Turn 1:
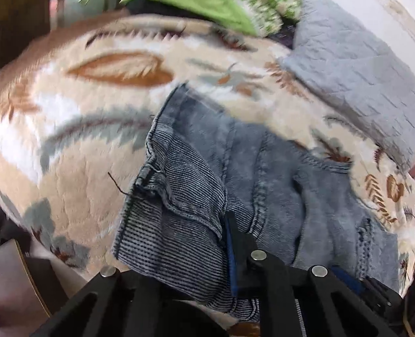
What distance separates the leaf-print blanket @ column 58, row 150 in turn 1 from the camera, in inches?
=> 6.4 inches
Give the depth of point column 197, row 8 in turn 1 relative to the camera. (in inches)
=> 15.4 inches
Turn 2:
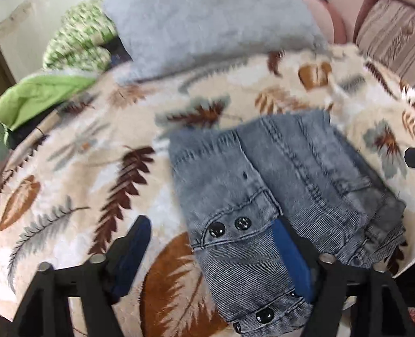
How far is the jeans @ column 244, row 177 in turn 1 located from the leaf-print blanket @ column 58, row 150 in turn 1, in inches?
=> 7.2 inches
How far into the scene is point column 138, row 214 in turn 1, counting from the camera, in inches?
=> 3.1 inches
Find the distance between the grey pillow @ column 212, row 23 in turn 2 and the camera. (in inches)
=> 17.3 inches
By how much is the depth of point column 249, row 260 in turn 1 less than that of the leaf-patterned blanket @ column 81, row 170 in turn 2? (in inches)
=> 8.3 inches
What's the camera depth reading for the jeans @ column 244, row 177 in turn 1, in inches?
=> 6.1 inches
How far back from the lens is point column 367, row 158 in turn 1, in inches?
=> 16.4 inches
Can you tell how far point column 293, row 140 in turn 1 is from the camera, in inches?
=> 11.9 inches
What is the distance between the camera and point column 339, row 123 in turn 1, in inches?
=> 17.3 inches
